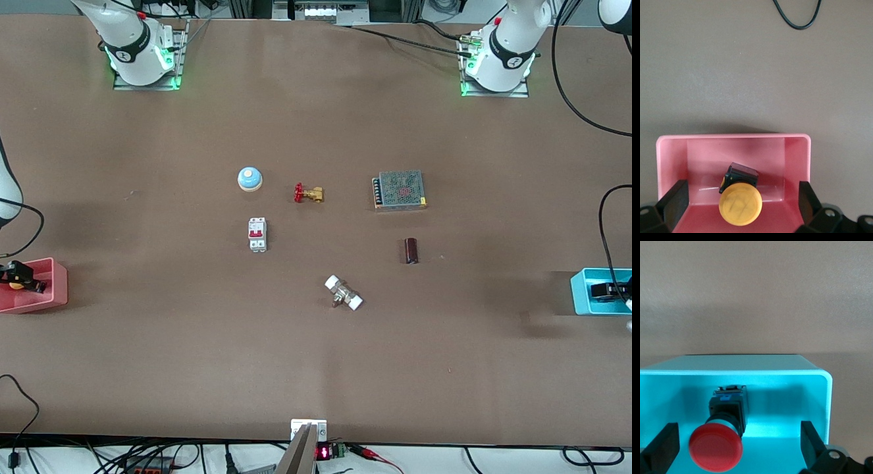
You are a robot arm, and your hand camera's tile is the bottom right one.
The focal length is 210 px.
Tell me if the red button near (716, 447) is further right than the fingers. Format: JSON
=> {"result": false}
